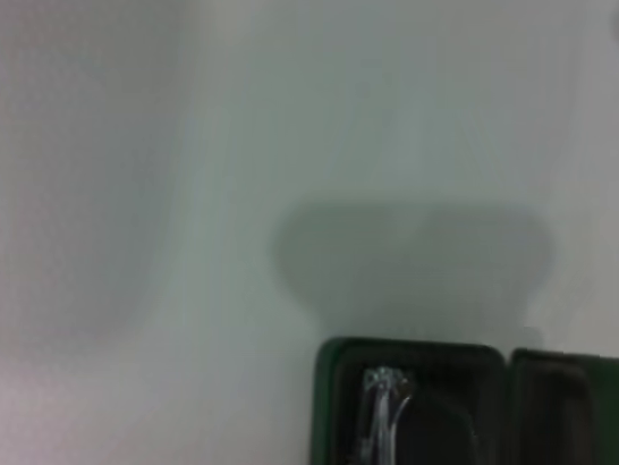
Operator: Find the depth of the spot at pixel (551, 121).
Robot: 28.4 cm.
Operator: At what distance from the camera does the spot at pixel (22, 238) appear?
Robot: 21.2 cm.
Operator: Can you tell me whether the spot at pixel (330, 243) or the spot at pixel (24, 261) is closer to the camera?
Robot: The spot at pixel (24, 261).
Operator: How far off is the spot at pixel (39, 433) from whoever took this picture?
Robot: 20.7 cm.
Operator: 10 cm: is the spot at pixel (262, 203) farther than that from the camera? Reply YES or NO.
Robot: YES.
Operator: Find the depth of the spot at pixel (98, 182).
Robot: 22.1 cm.
